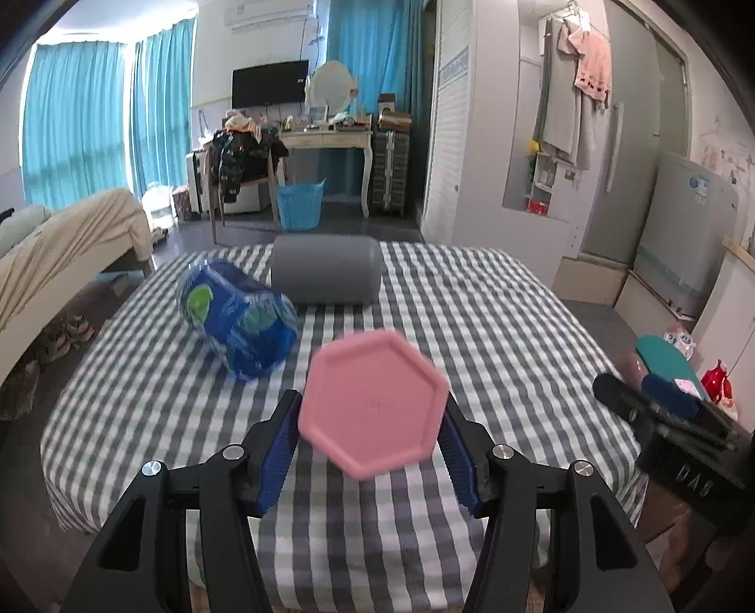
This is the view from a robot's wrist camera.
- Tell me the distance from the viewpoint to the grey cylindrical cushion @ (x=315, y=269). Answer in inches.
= 10.2
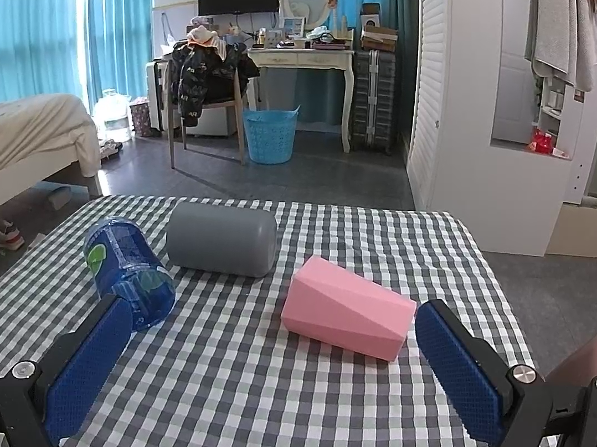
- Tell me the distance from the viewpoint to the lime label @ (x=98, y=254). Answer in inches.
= 11.2
